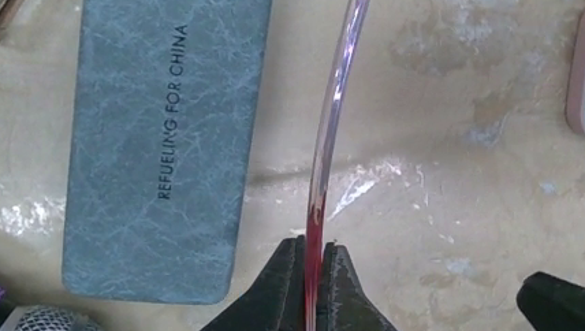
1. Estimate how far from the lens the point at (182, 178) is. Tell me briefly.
9.1 inches or so.
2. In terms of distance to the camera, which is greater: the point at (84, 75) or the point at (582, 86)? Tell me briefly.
The point at (582, 86).
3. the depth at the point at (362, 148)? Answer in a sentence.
Its depth is about 10.8 inches.
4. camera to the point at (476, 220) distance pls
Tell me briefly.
Close to 11.5 inches.
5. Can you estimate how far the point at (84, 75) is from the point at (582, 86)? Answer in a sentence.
My estimate is 8.6 inches.
